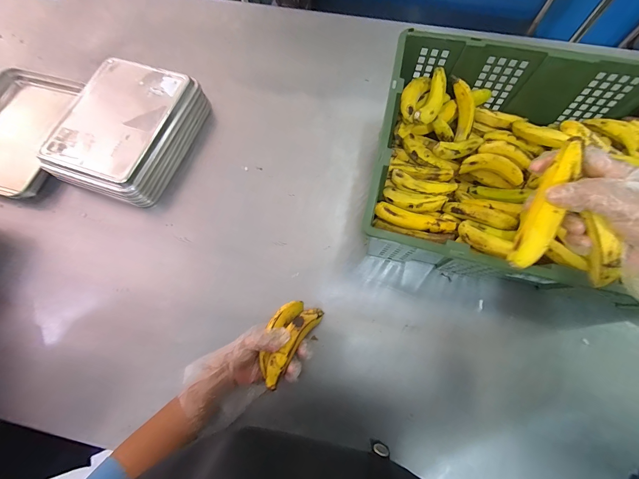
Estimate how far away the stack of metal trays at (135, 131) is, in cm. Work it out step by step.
Edge pixels: (164, 69), (89, 189)
Actual span ≈ 28.5 cm
Span in pixels = √((164 − 89)² + (189 − 69)²) = 142 px
Focal length ≈ 290 px
Depth = focal length × actual span ÷ span in pixels = 290 × 28.5 ÷ 142 = 58.2 cm
